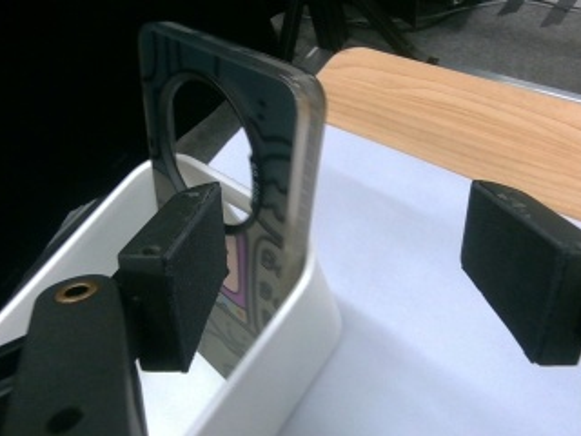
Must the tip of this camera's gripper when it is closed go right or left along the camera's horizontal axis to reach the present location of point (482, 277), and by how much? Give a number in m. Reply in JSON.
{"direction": "right", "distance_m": 0.031}

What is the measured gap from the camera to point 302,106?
10.3 centimetres

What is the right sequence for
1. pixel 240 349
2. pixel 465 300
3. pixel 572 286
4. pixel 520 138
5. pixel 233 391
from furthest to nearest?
pixel 520 138 > pixel 465 300 > pixel 240 349 > pixel 233 391 > pixel 572 286

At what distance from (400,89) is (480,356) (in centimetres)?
21.6

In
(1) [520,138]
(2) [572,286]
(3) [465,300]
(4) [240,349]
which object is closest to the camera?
(2) [572,286]

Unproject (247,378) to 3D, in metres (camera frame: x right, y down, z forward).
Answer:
(-0.014, 0.052, 0.128)

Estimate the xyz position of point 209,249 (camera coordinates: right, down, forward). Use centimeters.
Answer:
(-1.9, 0.8, 9.5)

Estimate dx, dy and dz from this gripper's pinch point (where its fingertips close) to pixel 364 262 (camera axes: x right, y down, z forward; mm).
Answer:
(27, 18, 118)

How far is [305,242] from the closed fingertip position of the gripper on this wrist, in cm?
2.1

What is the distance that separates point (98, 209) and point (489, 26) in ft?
4.613

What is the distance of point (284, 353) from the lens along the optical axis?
0.477 ft

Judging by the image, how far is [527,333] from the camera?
0.258ft

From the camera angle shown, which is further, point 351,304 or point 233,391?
point 351,304

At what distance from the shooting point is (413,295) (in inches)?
8.36

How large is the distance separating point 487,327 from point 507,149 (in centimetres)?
13.4

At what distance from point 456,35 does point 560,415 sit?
1335 mm

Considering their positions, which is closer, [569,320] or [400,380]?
[569,320]

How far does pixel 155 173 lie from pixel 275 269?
7.4 centimetres

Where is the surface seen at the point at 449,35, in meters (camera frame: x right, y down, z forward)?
(0.518, -0.594, 1.246)

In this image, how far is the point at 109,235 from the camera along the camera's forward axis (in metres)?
0.182

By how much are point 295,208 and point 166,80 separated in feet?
0.220

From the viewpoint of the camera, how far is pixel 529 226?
7.7cm

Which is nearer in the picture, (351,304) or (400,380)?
(400,380)

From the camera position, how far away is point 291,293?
0.129m

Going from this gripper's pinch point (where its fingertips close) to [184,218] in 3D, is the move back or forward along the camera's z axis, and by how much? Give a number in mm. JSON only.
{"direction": "back", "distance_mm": 24}

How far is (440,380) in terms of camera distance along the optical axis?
18.8cm

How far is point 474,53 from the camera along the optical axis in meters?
1.177
